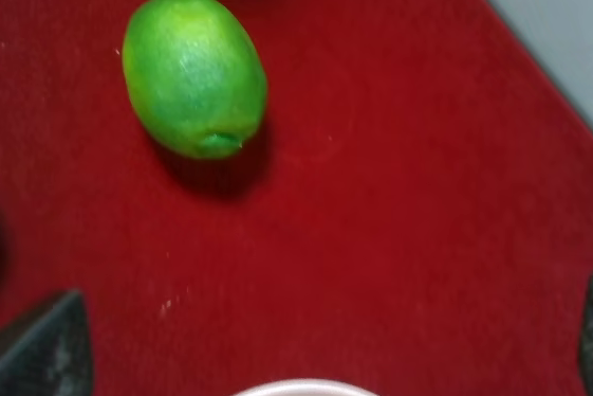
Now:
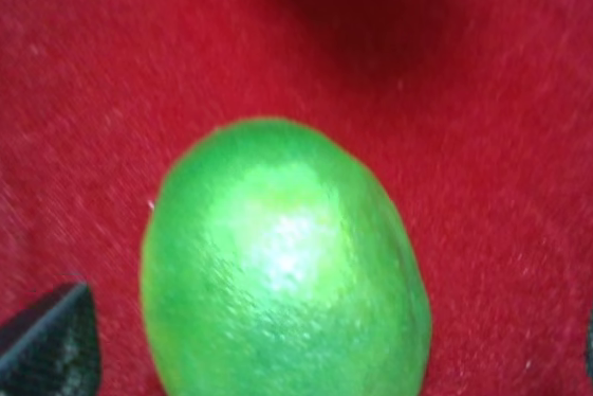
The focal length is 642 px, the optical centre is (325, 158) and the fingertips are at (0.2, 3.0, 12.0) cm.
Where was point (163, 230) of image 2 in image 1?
[134, 33]
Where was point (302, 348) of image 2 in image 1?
[204, 74]
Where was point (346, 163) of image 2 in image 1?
[220, 5]
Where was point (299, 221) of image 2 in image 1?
[199, 23]
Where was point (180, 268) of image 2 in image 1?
[145, 46]
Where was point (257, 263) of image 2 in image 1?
[181, 39]
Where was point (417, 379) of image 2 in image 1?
[259, 102]
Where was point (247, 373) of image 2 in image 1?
[180, 86]
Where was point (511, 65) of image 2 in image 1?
out of view
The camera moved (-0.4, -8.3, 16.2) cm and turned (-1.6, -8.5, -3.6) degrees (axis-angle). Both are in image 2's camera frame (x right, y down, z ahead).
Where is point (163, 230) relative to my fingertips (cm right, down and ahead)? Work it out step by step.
Match in image 1: (134, 33)
Lens distortion: small
With the camera's turn undone = (134, 33) rotated by (1.6, 8.5, 3.6) degrees = (242, 10)
Shift in y = 10 − 230 = -220 px
Pixels from centre = 10 − 158 = -148 px
Depth = (focal length × move down − pixels from centre × move ahead) ÷ shift = (642 × (-8.3) − (-148) × 16.2) ÷ (-220) = (-5328.6 − (-2397.6)) ÷ (-220) = -2931 ÷ (-220) = 13.3 cm
Right of the camera = (x − centre x) × depth ÷ focal length = (163 − 325) × 13.3 ÷ 642 = -3.4 cm
Down from the camera = (y − centre y) × depth ÷ focal length = (230 − 158) × 13.3 ÷ 642 = 1.5 cm
From the fingertips = (right, down, depth) − fingertips = (-3.4, 1.5, 13.3) − (0.2, 3.0, 12.0) = (-3.6, -1.5, 1.3) cm
Between the fingers? no
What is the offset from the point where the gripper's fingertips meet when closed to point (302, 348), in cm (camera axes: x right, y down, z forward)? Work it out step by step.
Match in image 1: (204, 74)
Lens distortion: small
With the camera's turn undone = (204, 74) rotated by (1.6, 8.5, 3.6) degrees = (306, 53)
Shift in y = 53 − 348 = -295 px
Pixels from centre = 53 − 158 = -105 px
Depth = (focal length × move down − pixels from centre × move ahead) ÷ shift = (642 × (-8.3) − (-105) × 16.2) ÷ (-295) = (-5328.6 − (-1701)) ÷ (-295) = -3627.6 ÷ (-295) = 12.3 cm
Right of the camera = (x − centre x) × depth ÷ focal length = (302 − 325) × 12.3 ÷ 642 = -0.4 cm
Down from the camera = (y − centre y) × depth ÷ focal length = (348 − 158) × 12.3 ÷ 642 = 3.6 cm
From the fingertips = (right, down, depth) − fingertips = (-0.4, 3.6, 12.3) − (0.2, 3.0, 12.0) = (-0.6, 0.6, 0.3) cm
Between the fingers? yes
